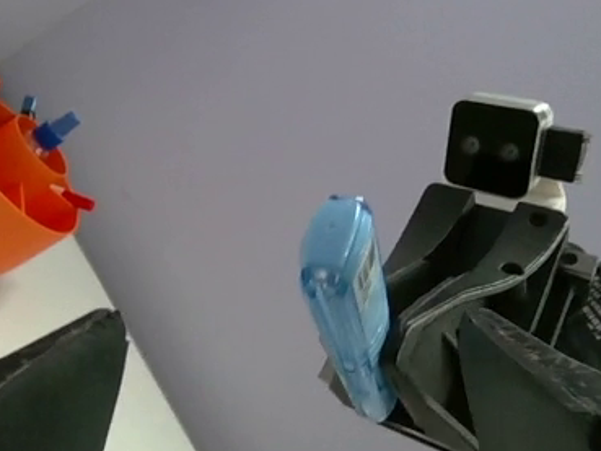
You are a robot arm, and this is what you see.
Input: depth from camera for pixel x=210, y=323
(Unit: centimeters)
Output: Approximately 84.2 cm
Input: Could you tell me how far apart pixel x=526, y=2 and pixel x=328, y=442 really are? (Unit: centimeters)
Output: Approximately 61.3 cm
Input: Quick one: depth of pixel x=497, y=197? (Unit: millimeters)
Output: Approximately 303 mm
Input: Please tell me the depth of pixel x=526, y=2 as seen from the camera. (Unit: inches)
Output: Approximately 31.7 in
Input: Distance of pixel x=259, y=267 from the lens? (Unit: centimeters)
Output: Approximately 83.8 cm
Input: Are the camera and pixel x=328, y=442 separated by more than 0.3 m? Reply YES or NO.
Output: YES
